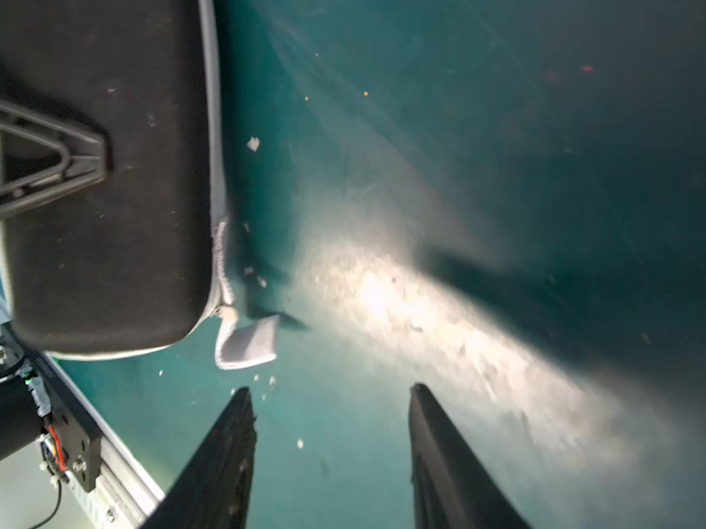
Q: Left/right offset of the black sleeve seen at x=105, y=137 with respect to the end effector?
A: 0.083 m to the left
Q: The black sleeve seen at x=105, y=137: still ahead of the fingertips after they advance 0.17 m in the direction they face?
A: no
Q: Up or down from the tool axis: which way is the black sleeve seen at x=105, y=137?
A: up
